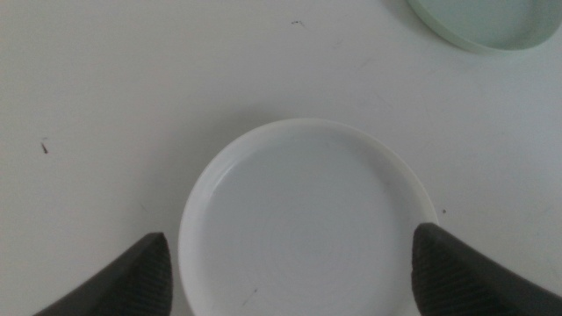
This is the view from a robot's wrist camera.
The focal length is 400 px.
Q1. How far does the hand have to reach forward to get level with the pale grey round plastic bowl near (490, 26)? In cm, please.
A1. 32.9 centimetres

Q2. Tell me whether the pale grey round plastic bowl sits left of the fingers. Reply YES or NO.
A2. NO

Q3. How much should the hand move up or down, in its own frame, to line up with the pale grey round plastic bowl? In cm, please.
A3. 4.4 centimetres up

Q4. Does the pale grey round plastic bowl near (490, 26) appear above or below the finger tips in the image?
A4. above

